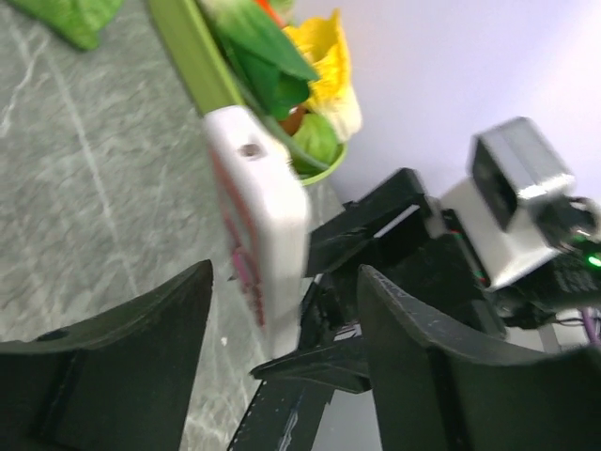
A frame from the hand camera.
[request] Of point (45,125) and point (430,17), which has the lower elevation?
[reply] point (45,125)
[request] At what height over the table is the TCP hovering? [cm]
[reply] 23.4
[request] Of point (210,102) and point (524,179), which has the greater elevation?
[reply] point (524,179)
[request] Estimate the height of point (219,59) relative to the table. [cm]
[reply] 8.1
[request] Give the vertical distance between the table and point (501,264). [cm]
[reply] 29.9
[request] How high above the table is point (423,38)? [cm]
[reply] 25.8
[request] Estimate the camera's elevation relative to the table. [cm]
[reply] 32.3
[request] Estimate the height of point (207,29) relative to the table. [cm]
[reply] 7.8
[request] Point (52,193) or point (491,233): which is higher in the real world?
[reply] point (491,233)
